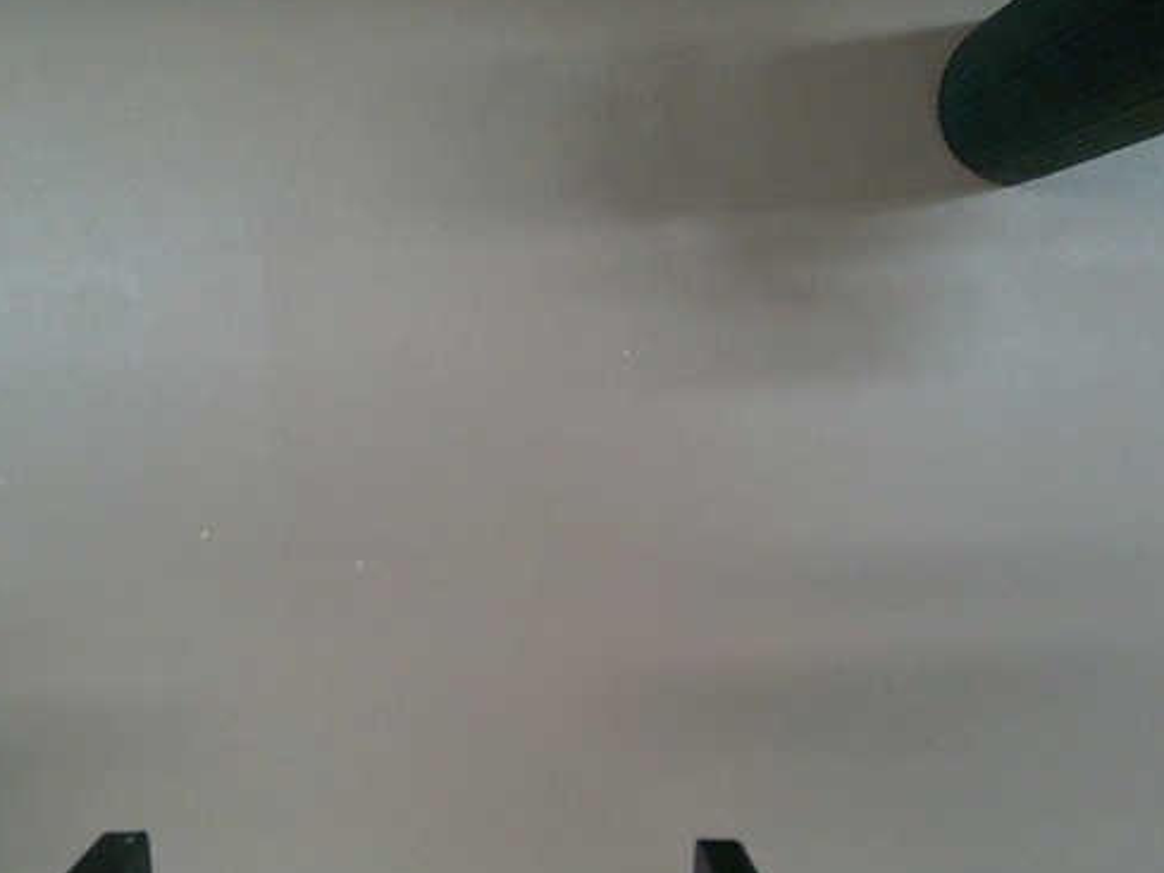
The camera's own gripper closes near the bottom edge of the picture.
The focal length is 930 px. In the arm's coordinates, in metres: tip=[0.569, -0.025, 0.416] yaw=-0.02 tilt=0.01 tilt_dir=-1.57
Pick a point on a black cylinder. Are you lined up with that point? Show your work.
Black cylinder: at (1124, 46)
Going straight down, the gripper lands at: (468, 534)
Gap right in the image ≈ 0.285 m
Gap up in the image ≈ 0.229 m
Image right, in the arm's axes = (cos(yaw), sin(yaw)) = (cos(-0.02), sin(-0.02)) = (1.000, -0.020)
Image up, in the arm's axes = (-sin(yaw), cos(yaw)) = (0.020, 1.000)
Move = gap right × image right + gap up × image up = 0.285 × (1.000, -0.020) + 0.229 × (0.020, 1.000) = (0.290, 0.223) m
New position = tip + move = (0.569, -0.025) + (0.290, 0.223) = (0.859, 0.198) m
Length of the move = √(0.290² + 0.223²) = 0.366 m
Lined up (within 0.02 m)? 0.366 ≥ 0.02, so no
